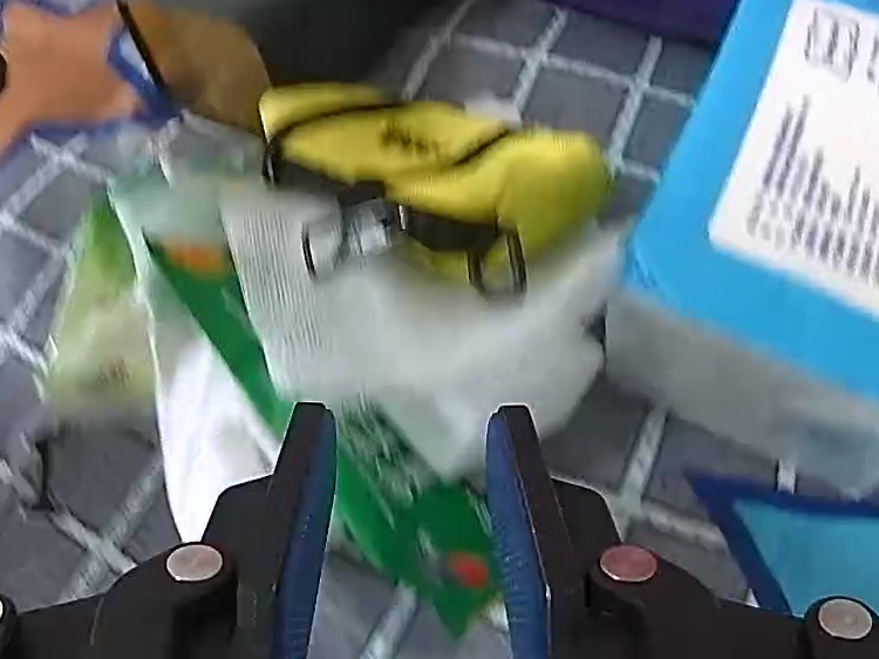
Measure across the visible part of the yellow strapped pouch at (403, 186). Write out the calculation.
Real size ~ 9.5 cm
Endpoints: (265, 171), (601, 209)
Size in pixels = sqrt((601 - 265)**2 + (209 - 171)**2) = 338 px
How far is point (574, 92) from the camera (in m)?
0.27
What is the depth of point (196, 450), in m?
0.17
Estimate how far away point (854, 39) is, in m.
0.19
